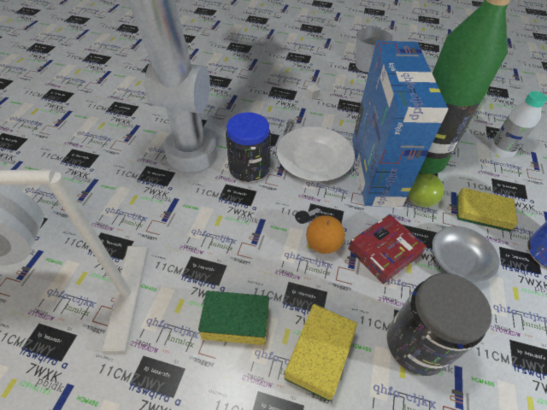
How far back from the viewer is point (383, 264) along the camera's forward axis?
0.562m

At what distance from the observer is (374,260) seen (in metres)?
0.566

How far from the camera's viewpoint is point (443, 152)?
674mm

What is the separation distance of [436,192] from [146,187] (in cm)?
49.8

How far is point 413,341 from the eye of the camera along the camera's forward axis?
1.444 feet

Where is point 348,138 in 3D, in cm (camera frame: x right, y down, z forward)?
(15.2, -13.5, 77.4)

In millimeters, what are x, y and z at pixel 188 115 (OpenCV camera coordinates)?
(-140, -148, 628)

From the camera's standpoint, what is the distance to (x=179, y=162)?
683 millimetres

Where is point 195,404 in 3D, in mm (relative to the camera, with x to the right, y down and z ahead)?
(-96, 244, 465)

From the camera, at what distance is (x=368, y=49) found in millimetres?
873

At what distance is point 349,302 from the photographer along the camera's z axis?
55.2cm

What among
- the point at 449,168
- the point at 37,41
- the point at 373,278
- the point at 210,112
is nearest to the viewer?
the point at 373,278

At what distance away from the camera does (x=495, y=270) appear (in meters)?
0.565

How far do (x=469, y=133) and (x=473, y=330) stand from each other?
526mm

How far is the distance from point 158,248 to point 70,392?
8.65 inches

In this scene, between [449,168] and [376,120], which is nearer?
[376,120]

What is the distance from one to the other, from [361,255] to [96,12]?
1.023 meters

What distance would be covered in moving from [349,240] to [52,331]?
450 millimetres

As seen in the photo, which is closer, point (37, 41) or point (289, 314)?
point (289, 314)

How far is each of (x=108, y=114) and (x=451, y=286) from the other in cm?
72.4

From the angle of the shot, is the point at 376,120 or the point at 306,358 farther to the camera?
the point at 376,120

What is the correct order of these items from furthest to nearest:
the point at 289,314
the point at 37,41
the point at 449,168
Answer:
the point at 37,41 → the point at 449,168 → the point at 289,314

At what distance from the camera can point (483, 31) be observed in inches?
20.56
